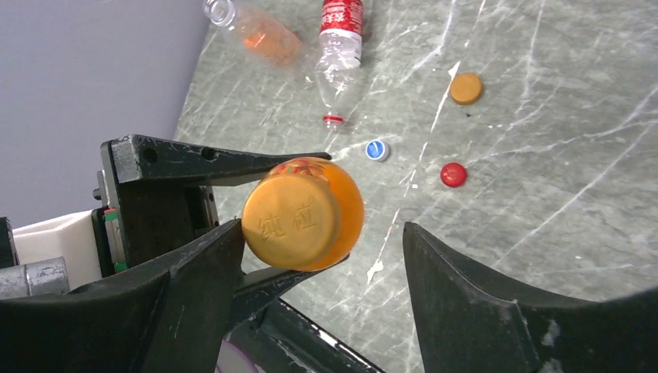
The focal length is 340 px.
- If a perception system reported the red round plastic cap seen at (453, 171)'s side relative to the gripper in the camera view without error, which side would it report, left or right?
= right
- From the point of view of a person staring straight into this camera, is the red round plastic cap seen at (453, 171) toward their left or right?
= left
